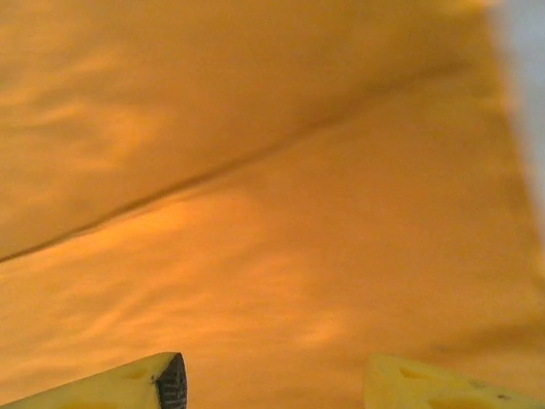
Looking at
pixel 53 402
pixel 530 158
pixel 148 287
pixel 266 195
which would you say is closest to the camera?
pixel 53 402

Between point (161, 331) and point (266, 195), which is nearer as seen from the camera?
point (266, 195)

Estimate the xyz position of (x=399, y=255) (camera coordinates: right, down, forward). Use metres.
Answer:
(0.054, 0.022, 0.172)

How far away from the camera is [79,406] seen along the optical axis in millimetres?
70

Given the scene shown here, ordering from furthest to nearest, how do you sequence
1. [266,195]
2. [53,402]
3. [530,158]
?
1. [266,195]
2. [530,158]
3. [53,402]

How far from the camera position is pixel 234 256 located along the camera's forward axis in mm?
194

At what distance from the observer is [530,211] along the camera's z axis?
0.157 meters

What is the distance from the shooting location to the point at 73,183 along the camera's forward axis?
0.216 m

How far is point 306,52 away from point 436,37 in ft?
0.168

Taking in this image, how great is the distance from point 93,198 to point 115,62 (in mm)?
70

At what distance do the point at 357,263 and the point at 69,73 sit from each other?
0.563 ft

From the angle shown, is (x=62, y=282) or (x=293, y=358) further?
(x=62, y=282)

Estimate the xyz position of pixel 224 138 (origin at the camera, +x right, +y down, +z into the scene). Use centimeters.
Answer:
(-2.2, -3.0, 18.9)

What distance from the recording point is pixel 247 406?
20.1 centimetres

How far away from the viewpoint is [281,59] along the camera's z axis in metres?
0.177

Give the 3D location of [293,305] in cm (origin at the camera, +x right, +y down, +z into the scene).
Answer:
(1.0, 4.7, 18.9)

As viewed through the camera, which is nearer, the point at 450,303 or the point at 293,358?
the point at 450,303

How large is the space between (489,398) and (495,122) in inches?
4.73

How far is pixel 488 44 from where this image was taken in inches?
6.06

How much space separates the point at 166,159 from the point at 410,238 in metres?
0.119

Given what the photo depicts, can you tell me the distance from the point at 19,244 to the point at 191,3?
16.5 centimetres

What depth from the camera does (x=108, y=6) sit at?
0.647 ft

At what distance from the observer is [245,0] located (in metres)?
0.178
